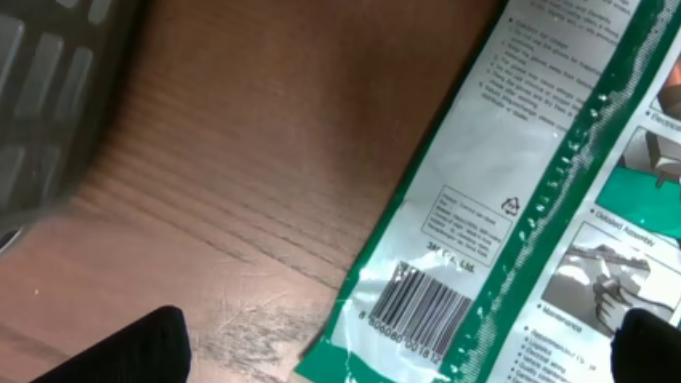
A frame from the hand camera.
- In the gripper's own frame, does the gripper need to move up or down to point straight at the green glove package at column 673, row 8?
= up
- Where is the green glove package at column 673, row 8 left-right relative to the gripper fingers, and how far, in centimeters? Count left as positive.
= -12.0
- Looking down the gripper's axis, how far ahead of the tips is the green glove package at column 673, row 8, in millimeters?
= 156
